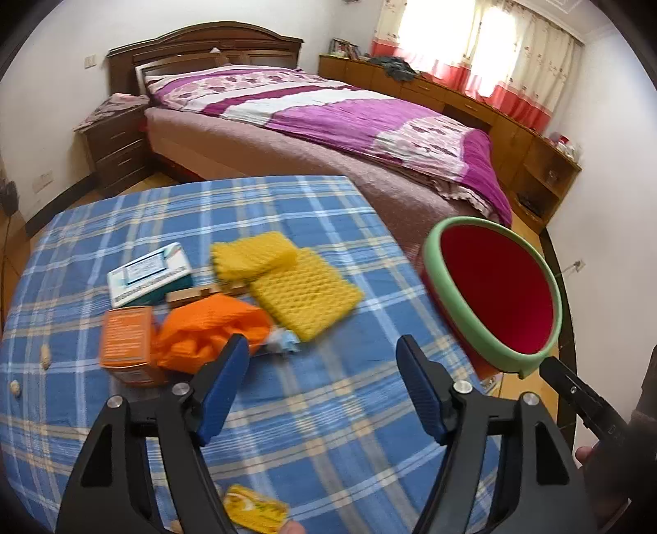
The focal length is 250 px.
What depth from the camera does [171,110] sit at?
1016 mm

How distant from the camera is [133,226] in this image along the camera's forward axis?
26.4cm

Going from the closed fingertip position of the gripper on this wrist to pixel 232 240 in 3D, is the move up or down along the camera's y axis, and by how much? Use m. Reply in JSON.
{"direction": "up", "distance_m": 0.070}

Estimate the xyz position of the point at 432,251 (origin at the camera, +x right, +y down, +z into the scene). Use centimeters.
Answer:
(12.7, -2.4, 27.9)

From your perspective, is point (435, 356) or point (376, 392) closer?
point (376, 392)

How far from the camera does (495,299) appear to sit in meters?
0.40

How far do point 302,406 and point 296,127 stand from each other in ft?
2.89

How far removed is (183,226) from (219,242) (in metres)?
0.06

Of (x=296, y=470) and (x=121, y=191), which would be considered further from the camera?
(x=121, y=191)

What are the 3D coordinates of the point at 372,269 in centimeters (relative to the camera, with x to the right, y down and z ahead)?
(5.4, -0.3, 28.5)

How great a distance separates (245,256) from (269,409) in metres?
0.14

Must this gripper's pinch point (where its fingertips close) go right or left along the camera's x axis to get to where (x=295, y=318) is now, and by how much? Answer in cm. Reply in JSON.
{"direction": "left", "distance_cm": 2.4}

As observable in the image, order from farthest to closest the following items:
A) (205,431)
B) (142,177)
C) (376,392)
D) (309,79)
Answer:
1. (309,79)
2. (142,177)
3. (376,392)
4. (205,431)

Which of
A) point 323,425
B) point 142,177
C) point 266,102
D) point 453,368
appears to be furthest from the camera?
point 142,177

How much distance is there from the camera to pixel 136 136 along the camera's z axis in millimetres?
1074

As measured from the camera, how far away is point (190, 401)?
68 mm

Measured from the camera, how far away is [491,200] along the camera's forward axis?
57.3 cm

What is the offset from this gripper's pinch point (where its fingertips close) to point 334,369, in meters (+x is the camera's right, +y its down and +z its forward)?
(0.008, 0.047, 0.068)

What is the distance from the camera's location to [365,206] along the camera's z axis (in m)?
0.37

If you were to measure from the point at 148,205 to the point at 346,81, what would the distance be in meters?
3.25

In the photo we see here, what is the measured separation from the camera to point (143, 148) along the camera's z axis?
115.9 centimetres

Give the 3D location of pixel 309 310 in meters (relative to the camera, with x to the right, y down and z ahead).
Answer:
(-0.013, 0.033, 0.215)

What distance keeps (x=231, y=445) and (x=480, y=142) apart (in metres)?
1.67

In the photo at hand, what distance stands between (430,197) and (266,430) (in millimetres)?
678

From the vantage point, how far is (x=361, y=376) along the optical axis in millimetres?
197

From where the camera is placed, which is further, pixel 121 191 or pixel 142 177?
pixel 142 177

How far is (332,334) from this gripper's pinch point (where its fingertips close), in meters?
0.09
